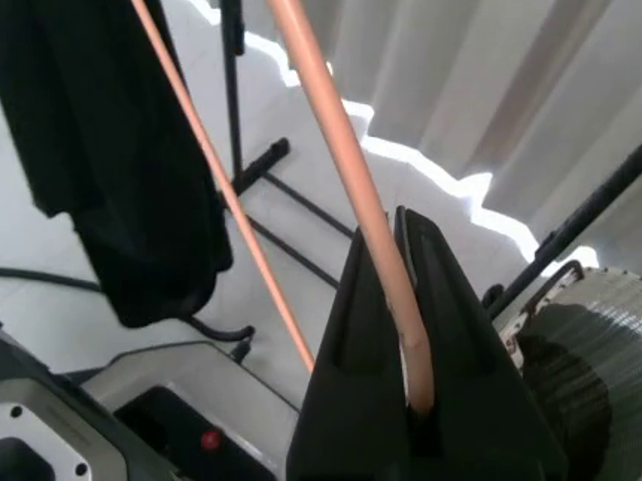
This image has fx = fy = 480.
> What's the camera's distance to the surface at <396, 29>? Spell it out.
one thousand one hundred ninety-eight millimetres
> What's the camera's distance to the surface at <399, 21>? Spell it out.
one thousand one hundred seventy-six millimetres
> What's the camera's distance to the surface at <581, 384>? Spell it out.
one thousand fifty-eight millimetres
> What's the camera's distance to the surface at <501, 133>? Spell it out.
one thousand one hundred eighty-five millimetres
